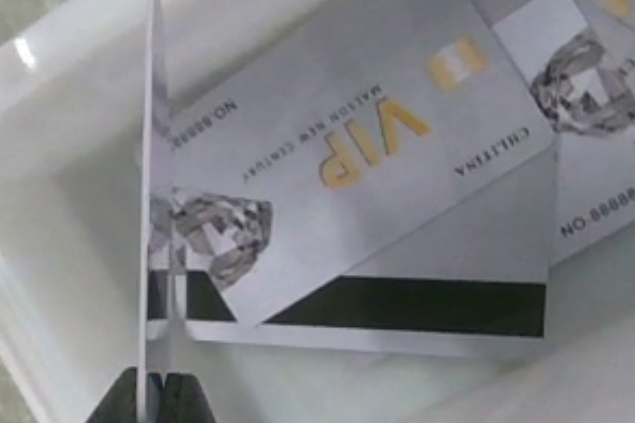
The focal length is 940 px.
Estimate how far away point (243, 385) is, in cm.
24.2
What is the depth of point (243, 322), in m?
0.233
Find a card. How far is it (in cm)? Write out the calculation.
Pixel: (378, 113)
Edge pixels: (277, 44), (398, 239)
Size in the image = √((398 - 277)² + (239 - 44)²) = 229 px
True size ≈ 5.4 cm
Depth = focal length × true size / size in the image = 940 × 5.4 / 229 = 22.2 cm
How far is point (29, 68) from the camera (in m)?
0.166
